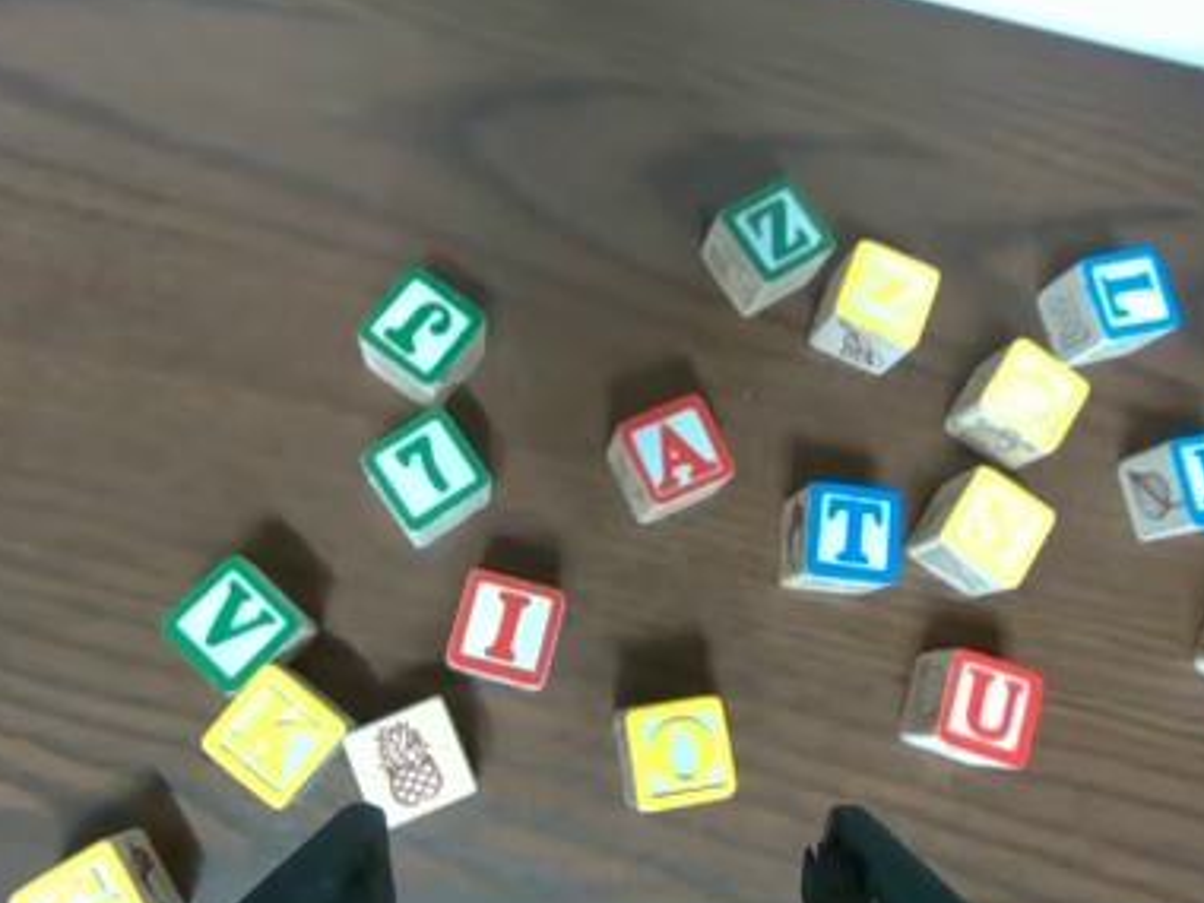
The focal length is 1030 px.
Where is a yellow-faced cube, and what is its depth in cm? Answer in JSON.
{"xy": [280, 727], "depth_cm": 29.3}
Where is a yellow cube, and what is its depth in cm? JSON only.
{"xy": [673, 742], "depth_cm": 30.5}
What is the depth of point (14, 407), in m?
0.332
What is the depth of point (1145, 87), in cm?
40.6
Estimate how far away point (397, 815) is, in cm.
29.2
